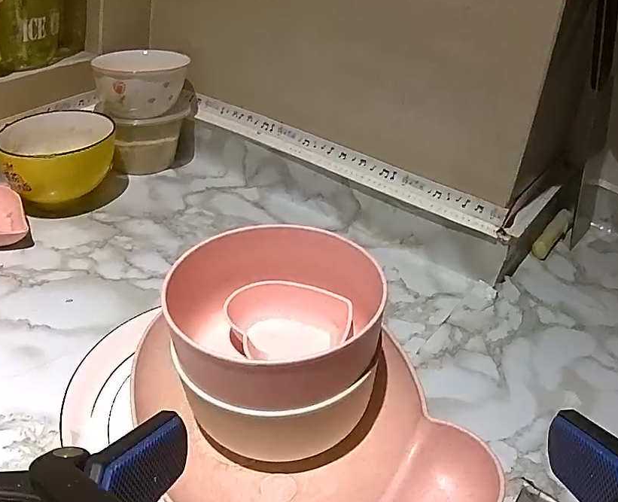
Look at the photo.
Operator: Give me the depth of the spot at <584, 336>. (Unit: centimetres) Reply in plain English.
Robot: From where the picture was taken, the spot at <584, 336> is about 46.0 cm away.
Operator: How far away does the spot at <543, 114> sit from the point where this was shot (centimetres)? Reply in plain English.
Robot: The spot at <543, 114> is at a depth of 46.0 cm.
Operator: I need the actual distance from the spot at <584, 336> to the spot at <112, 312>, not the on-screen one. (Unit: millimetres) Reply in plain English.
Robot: The real-world distance between the spot at <584, 336> and the spot at <112, 312> is approximately 405 mm.
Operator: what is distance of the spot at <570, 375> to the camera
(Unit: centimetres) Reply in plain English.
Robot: The spot at <570, 375> appears at a camera distance of 41.5 cm.
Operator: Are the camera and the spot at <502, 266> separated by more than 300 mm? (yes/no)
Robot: Yes
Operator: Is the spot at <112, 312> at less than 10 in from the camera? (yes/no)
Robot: No
